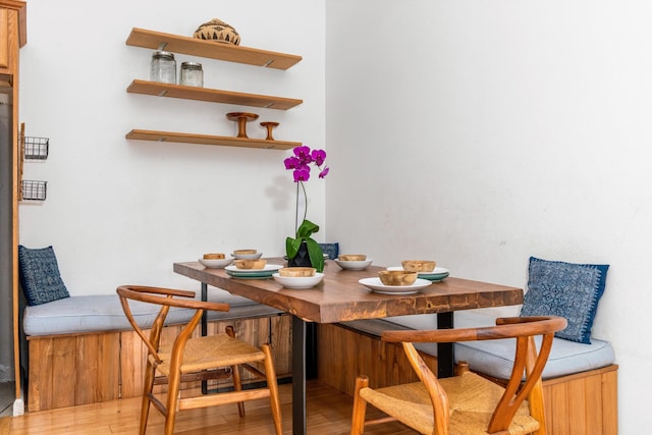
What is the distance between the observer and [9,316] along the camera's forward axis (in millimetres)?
3311

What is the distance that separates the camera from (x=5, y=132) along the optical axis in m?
3.24

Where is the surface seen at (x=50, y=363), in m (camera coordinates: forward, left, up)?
(2.78, 1.42, -0.75)

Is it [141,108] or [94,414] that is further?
[141,108]

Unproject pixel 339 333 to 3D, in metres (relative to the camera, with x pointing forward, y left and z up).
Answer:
(3.07, -0.08, -0.66)

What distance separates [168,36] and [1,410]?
7.70 ft

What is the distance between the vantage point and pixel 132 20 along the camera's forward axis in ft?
12.1

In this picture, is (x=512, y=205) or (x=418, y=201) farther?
(x=418, y=201)

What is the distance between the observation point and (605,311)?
223 centimetres

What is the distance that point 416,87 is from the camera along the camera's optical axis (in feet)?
11.1

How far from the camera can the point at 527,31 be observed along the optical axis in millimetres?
2623

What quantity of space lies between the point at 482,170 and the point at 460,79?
0.55 metres

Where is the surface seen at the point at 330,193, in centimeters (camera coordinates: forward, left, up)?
(432, -4, 20)

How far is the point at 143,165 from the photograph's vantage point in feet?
12.1

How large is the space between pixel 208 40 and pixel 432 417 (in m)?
3.02

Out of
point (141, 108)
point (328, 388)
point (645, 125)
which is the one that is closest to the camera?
point (645, 125)

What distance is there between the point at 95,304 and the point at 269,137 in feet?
5.46

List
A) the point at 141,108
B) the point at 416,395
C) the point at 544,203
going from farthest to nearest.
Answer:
1. the point at 141,108
2. the point at 544,203
3. the point at 416,395

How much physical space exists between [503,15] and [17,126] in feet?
8.27

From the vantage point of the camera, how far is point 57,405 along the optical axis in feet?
9.14

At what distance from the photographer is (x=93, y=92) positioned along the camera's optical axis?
3529 mm

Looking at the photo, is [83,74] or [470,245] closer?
[470,245]

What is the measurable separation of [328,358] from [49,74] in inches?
98.0
